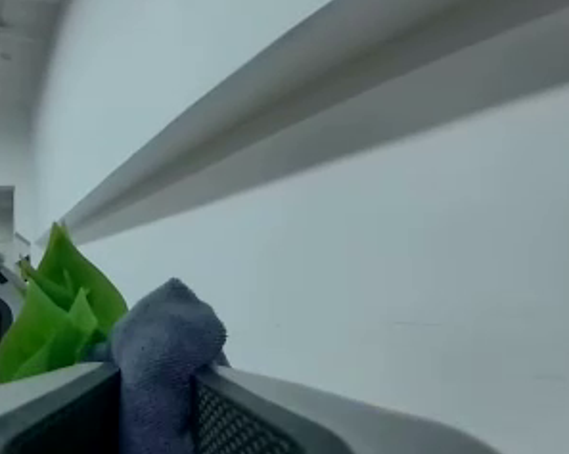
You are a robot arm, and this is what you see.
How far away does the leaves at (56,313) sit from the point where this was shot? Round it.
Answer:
4 inches.
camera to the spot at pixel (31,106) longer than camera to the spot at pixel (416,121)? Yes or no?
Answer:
Yes.
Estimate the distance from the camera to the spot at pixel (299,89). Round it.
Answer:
22 inches.
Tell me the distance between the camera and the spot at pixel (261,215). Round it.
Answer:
25 inches.
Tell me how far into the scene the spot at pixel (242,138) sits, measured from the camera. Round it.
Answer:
26 inches.
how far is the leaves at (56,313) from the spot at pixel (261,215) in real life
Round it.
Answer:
21 inches.
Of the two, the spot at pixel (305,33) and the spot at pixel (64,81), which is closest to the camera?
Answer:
The spot at pixel (305,33).
